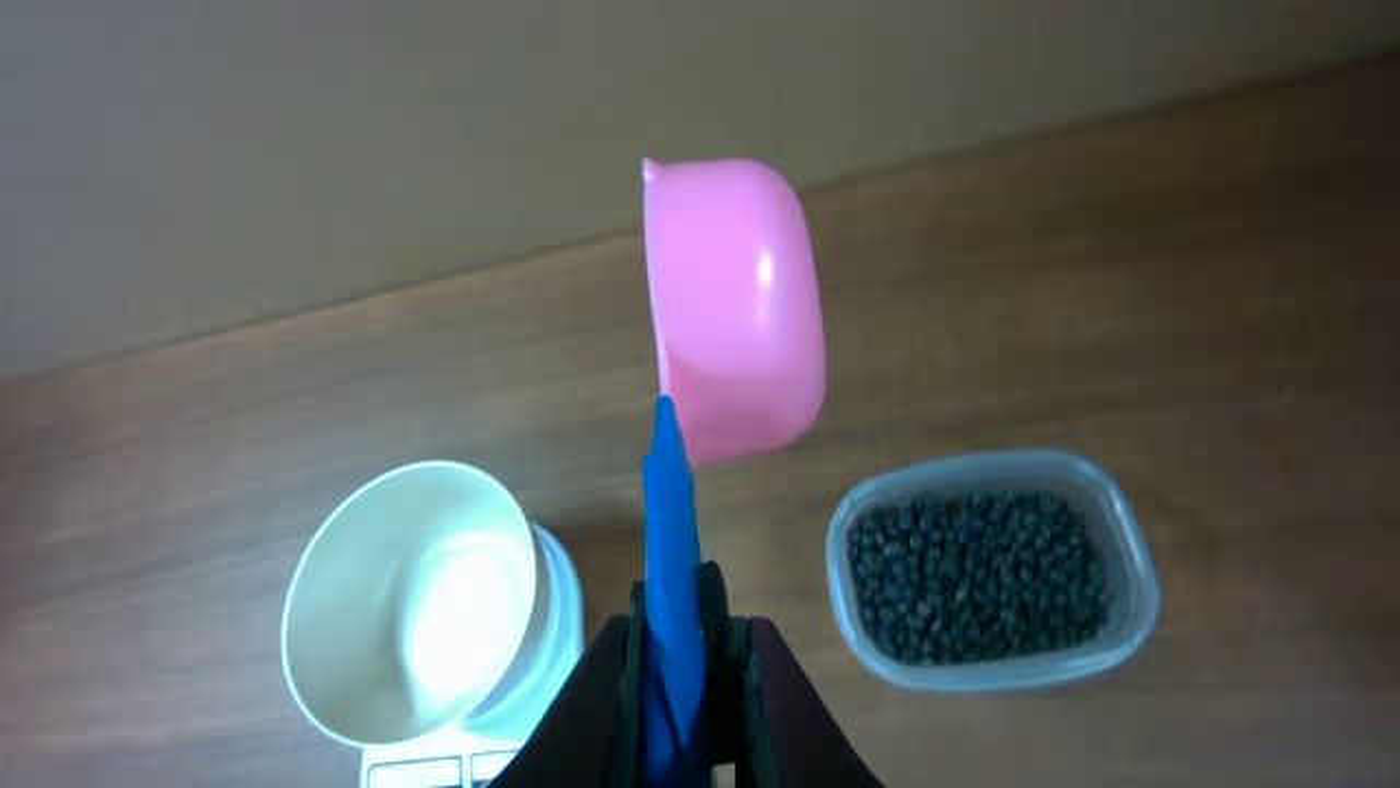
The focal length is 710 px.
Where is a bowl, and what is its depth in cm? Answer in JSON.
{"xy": [1057, 471], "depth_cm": 39.5}
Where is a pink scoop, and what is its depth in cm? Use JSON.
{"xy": [731, 274], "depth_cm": 13.7}
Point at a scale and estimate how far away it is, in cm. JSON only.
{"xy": [460, 756], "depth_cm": 44.7}
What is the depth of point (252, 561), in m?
0.581
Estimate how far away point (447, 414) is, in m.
0.600
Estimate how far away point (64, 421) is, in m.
0.717
